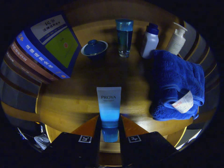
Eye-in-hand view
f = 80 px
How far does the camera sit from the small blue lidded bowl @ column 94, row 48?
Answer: 17.2 centimetres
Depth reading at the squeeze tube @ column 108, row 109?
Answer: 10.3 centimetres
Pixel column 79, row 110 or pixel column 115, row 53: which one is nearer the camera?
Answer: pixel column 79, row 110
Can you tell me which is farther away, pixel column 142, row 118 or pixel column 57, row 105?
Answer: pixel column 57, row 105
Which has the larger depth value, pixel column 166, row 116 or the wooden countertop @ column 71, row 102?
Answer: the wooden countertop @ column 71, row 102
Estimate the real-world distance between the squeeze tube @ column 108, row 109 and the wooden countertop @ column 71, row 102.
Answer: 12.5 centimetres
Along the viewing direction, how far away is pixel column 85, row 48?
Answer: 18.3 centimetres
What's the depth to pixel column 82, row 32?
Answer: 19.2 centimetres
